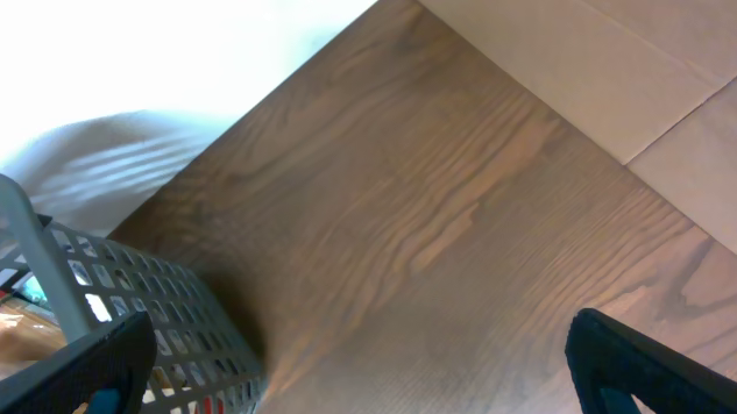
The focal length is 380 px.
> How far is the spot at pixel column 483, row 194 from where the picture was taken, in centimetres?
47.9 centimetres
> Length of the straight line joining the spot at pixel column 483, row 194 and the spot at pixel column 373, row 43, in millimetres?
282 millimetres
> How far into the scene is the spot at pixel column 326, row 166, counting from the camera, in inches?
21.0 inches
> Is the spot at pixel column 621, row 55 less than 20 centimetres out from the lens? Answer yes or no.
No
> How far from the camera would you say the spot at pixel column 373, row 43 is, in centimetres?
56.5 centimetres
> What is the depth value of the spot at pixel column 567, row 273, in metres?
0.438 metres
